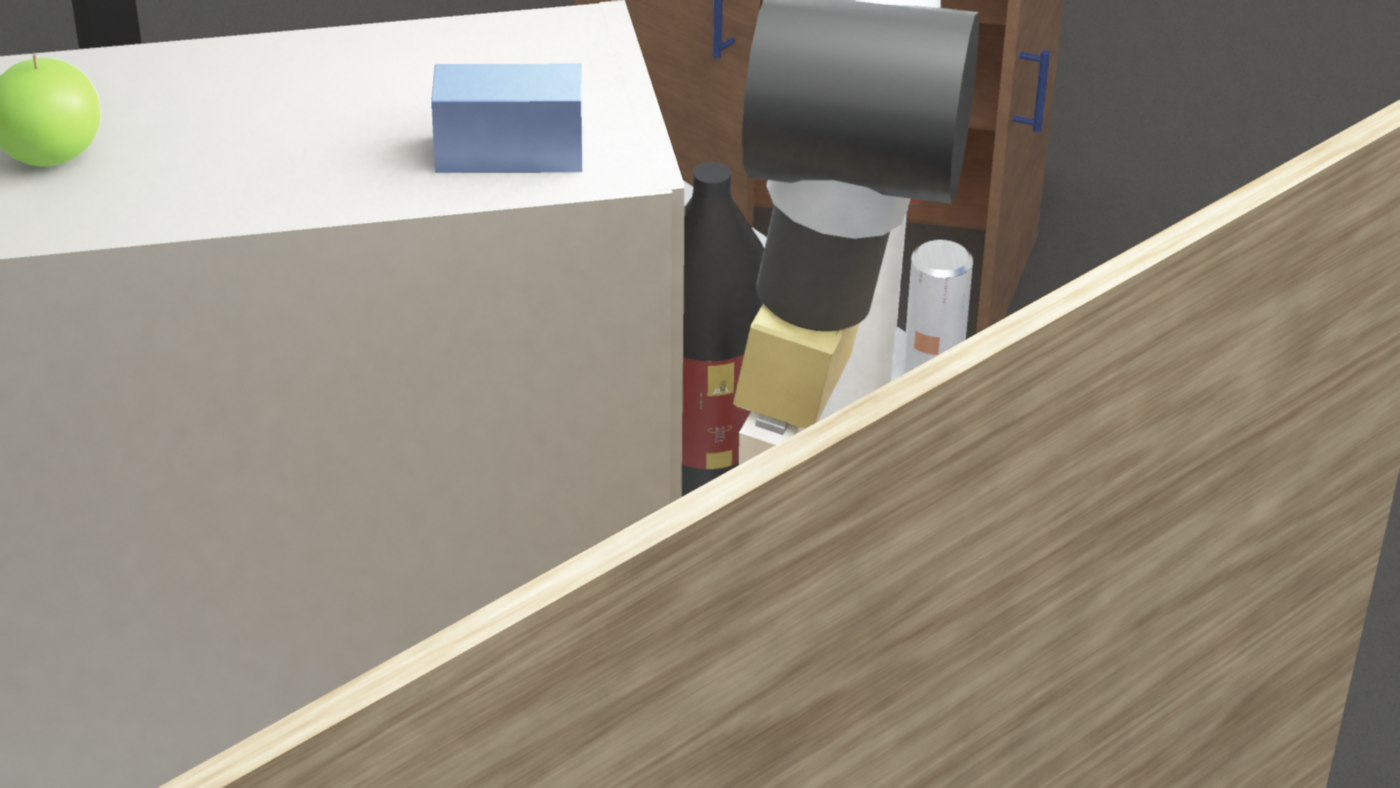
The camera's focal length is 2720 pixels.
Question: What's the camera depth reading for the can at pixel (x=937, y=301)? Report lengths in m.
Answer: 2.36m

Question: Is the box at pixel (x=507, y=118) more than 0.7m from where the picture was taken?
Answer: yes

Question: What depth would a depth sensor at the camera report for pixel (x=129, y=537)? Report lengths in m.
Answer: 1.83m

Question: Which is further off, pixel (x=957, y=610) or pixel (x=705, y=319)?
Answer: pixel (x=705, y=319)

